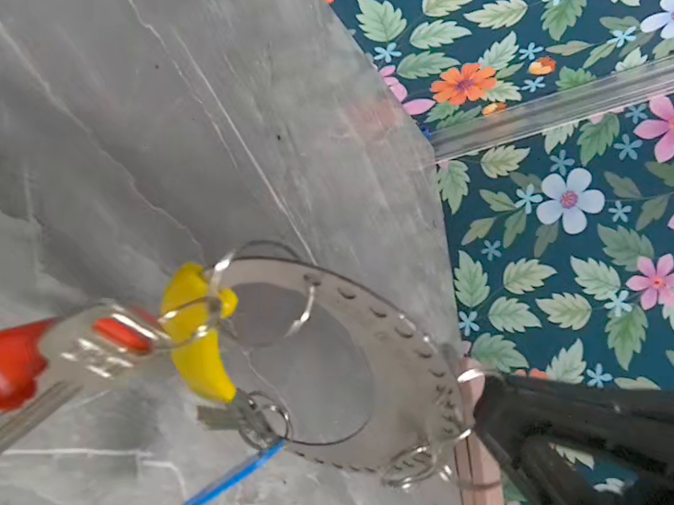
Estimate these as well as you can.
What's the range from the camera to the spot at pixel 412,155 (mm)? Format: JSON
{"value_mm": 753}
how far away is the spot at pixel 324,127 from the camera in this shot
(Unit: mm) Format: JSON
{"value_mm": 515}
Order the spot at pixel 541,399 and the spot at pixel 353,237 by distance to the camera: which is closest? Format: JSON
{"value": "spot at pixel 541,399"}
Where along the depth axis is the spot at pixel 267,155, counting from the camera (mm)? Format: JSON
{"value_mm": 412}
